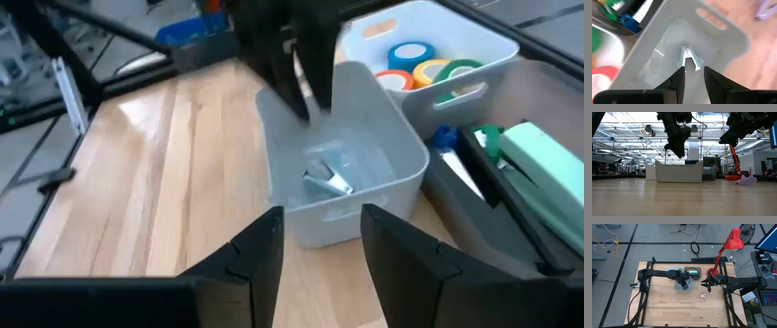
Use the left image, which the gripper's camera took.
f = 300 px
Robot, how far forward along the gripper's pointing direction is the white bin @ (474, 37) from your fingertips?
Roughly 11.2 in.

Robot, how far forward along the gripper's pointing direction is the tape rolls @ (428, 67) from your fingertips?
Roughly 12.6 in.

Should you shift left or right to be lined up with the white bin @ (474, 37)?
Right.

